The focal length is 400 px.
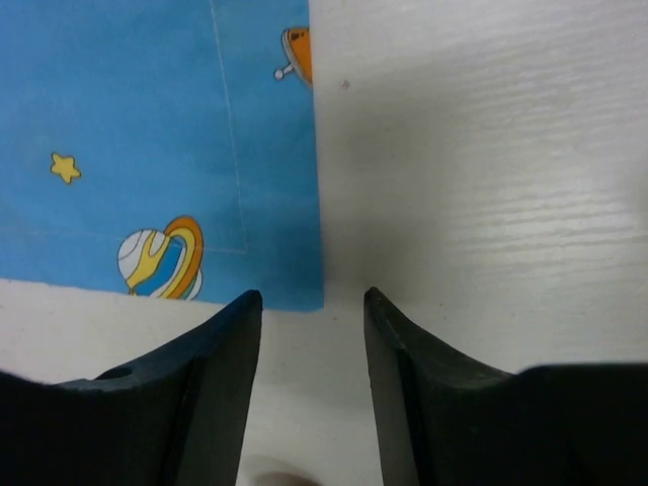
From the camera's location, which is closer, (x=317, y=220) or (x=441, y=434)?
(x=441, y=434)

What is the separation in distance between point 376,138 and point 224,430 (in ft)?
0.308

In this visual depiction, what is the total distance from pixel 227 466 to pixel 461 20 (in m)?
0.132

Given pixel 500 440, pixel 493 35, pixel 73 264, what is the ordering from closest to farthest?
pixel 500 440 → pixel 493 35 → pixel 73 264

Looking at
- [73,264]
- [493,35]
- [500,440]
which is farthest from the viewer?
[73,264]

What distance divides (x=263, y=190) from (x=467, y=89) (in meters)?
0.074

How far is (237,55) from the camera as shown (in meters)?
0.123

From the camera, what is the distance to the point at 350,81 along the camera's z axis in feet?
0.393

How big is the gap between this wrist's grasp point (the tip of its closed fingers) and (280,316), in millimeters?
27

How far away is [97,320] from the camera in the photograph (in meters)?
0.196

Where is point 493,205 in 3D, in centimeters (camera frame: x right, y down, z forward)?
(5.4, -1.3, 12.8)

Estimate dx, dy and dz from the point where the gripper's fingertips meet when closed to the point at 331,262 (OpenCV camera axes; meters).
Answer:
(0.007, -0.013, 0.003)

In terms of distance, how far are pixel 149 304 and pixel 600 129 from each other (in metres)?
0.184

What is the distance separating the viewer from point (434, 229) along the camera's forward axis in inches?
5.37

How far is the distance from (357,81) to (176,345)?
0.089m

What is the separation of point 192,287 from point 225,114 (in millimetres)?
77

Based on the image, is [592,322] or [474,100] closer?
[474,100]

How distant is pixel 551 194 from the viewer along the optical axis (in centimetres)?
12.3

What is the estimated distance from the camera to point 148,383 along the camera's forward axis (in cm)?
6.6

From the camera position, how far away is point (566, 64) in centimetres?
10.6

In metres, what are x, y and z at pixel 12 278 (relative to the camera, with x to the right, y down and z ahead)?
(-0.154, 0.016, 0.195)

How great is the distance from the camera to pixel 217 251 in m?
0.160

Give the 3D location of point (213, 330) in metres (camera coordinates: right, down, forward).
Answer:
(-0.029, 0.022, 0.102)

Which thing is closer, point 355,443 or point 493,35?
point 493,35

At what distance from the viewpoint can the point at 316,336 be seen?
0.170 m

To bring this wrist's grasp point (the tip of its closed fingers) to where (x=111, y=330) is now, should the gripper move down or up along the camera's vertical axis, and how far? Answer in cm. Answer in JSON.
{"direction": "down", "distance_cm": 2.3}

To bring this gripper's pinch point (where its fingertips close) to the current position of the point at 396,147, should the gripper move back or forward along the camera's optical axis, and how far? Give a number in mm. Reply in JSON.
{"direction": "back", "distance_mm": 23}
